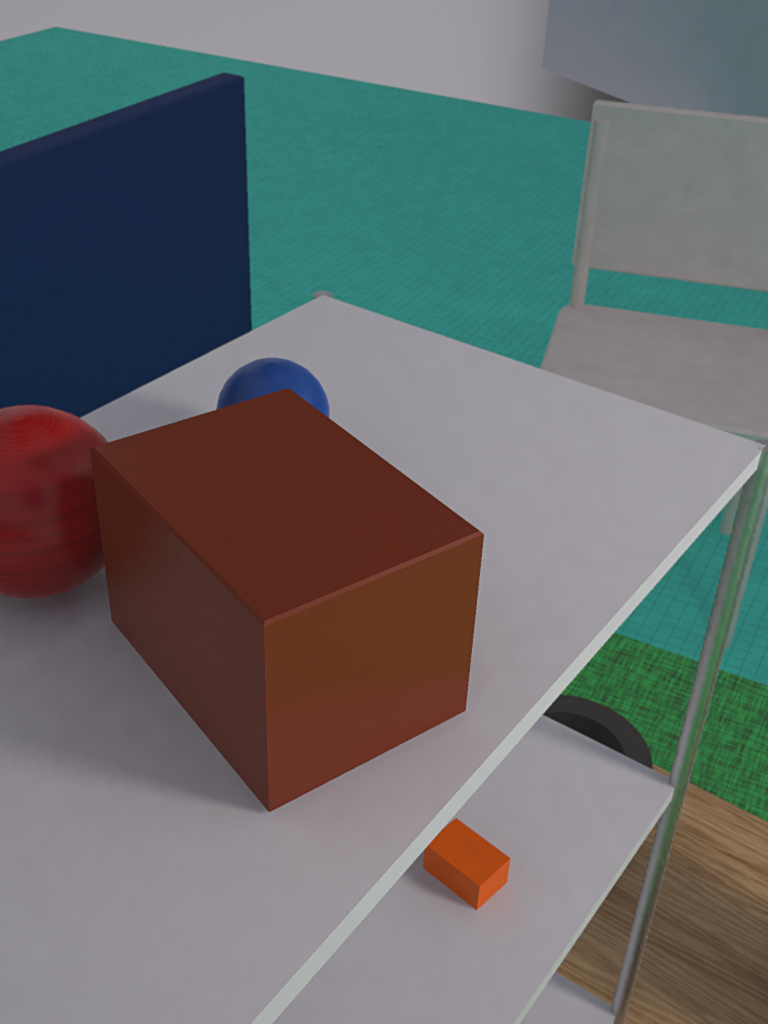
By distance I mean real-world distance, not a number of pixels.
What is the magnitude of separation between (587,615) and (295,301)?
3.08 m

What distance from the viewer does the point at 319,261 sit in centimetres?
359.8

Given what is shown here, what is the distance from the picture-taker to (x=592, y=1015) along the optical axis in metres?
0.65

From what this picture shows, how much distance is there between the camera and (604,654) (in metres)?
0.91

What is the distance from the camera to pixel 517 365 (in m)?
0.49

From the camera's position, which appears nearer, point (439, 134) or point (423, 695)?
point (423, 695)

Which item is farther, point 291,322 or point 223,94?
point 223,94

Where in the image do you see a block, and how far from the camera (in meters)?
(466, 863), 0.482 meters

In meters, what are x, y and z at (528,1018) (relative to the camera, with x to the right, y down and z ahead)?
(0.080, 0.282, 0.644)

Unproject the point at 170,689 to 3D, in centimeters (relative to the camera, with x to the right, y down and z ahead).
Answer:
(-5.8, 4.8, 31.6)

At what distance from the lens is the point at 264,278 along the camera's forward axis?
3.47 metres

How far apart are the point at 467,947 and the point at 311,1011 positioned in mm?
68

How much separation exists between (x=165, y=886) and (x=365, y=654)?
70 mm

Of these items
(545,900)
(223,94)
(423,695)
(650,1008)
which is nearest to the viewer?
(423,695)

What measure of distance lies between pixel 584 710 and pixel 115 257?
1.15 metres

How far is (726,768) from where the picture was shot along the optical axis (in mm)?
816

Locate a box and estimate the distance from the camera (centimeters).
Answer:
(287,588), 26.0 centimeters

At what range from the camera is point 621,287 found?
351.6 cm

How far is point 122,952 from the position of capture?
9.88 inches
